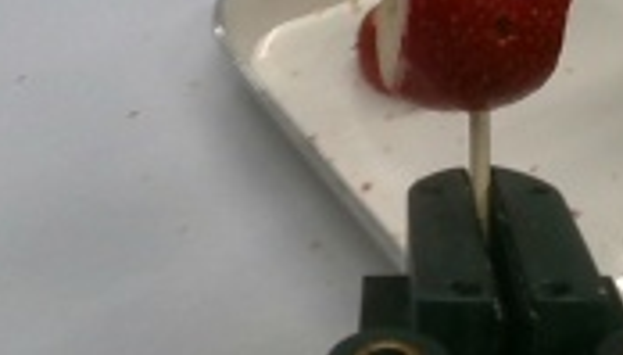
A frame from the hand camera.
> Which one is closer up, the spot at pixel [76, 102] or the spot at pixel [445, 281]?
spot at pixel [445, 281]
> Which one is closer up, the spot at pixel [442, 213] or the spot at pixel [252, 188]?
spot at pixel [442, 213]
> Which one is closer up, the spot at pixel [166, 267] or the spot at pixel [445, 242]?
spot at pixel [445, 242]
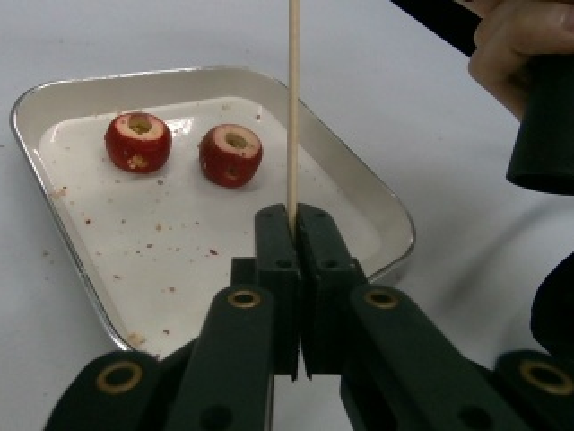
> Which one is closer up, the spot at pixel [250, 175] or the spot at pixel [539, 173]?
spot at pixel [539, 173]
> Which one is closer up, the spot at pixel [307, 182] or the spot at pixel [234, 158]?
spot at pixel [234, 158]
> Which one is closer up, the spot at pixel [280, 121] or the spot at pixel [567, 97]?
spot at pixel [567, 97]
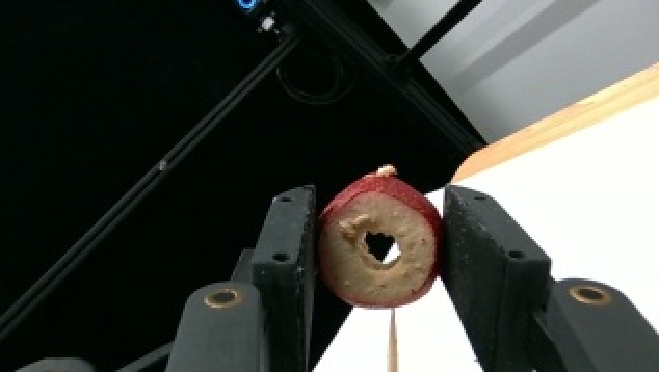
> Which one is closer up, the spot at pixel [235, 146] or the spot at pixel [603, 146]?
spot at pixel [603, 146]
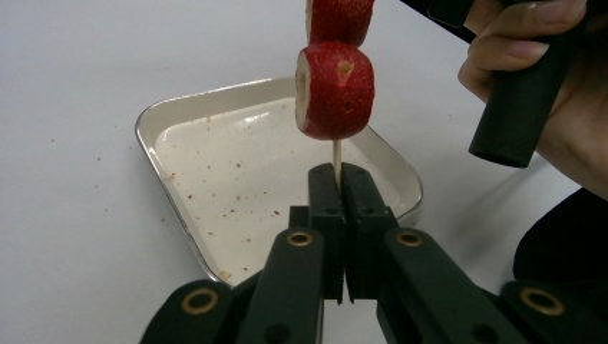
> Which one is closer up, the spot at pixel [162, 46] or the spot at pixel [538, 73]?
spot at pixel [538, 73]
